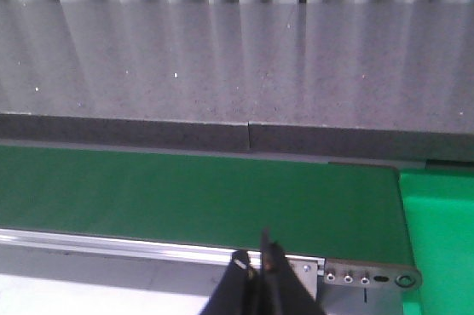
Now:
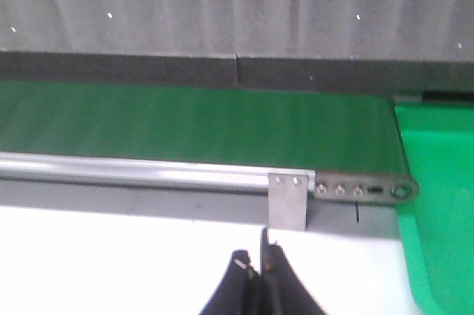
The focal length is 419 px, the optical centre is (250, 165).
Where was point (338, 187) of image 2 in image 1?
[346, 276]
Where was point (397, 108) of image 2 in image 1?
[402, 176]
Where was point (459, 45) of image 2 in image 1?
[461, 113]
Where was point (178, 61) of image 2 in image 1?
[193, 128]
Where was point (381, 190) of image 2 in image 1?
[387, 279]
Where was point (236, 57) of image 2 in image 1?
[248, 124]
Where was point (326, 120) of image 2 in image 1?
[334, 197]
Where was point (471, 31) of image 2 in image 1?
[473, 95]
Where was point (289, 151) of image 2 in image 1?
[298, 233]
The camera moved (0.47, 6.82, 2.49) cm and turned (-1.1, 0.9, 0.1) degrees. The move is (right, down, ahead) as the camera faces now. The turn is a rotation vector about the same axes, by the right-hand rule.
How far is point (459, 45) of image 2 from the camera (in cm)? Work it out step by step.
Same point in image 1: (461, 113)
Lens distortion: small
Corrected for the turn = (461, 113) rotated by (1.1, -0.9, -0.1) degrees = (453, 105)
Shift in y = 105 − 45 = 60 px
Pixels from centre = 105 − 165 = -60 px
Depth = (focal length × move down − pixels from centre × move ahead) / shift = (419 × 6.82 − (-60) × 2.49) / 60 = (2857.58 − (-149.4)) / 60 = 3006.98 / 60 = 50.1 cm
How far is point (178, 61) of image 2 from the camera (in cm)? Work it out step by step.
Same point in image 1: (193, 128)
Lens distortion: small
Corrected for the turn = (193, 128) rotated by (1.1, -0.9, -0.1) degrees = (186, 120)
Shift in y = 120 − 61 = 59 px
Pixels from centre = 120 − 165 = -45 px
Depth = (focal length × move down − pixels from centre × move ahead) / shift = (419 × 6.82 − (-45) × 2.49) / 59 = (2857.58 − (-112.05)) / 59 = 2969.63 / 59 = 50.3 cm
